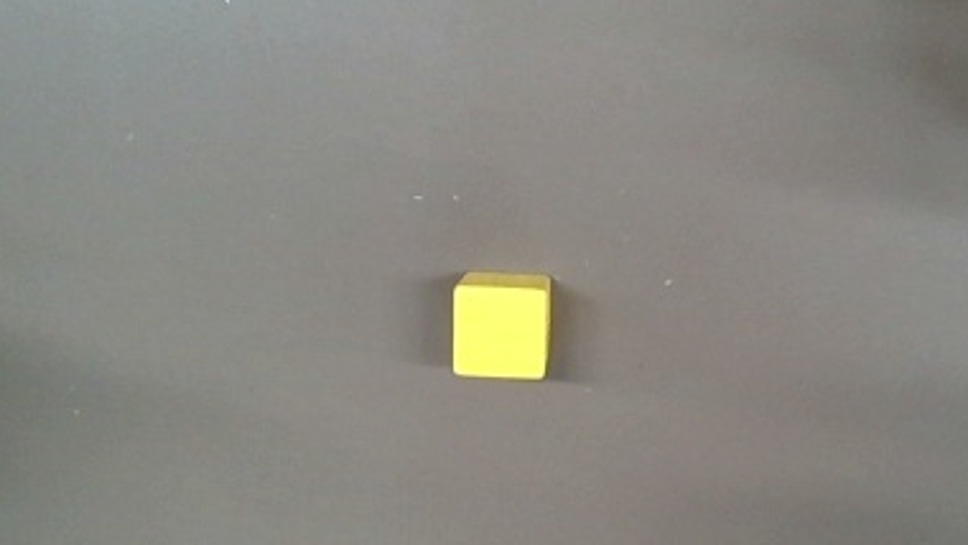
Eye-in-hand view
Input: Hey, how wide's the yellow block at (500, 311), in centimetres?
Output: 5.0 cm
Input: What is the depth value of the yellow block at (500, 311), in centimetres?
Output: 52.0 cm
